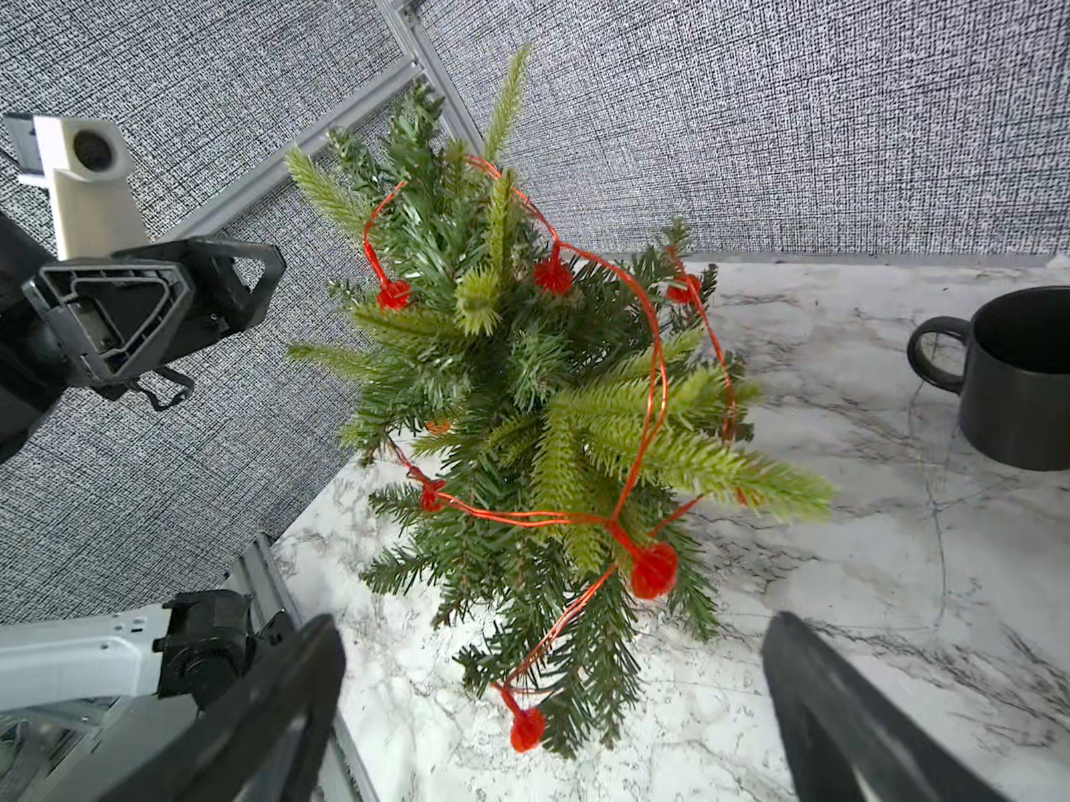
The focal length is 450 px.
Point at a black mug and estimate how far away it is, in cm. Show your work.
Pixel: (1053, 389)
Edges: (1058, 286), (1058, 470)
Span in pixels = 470 - 286 = 184 px
Actual span: about 12.2 cm
Distance from the camera = focal length * actual span / span in pixels = 450 * 12.2 / 184 = 29.8 cm
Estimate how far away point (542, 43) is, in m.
0.648
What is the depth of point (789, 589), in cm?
35.9
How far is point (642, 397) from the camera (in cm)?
16.5
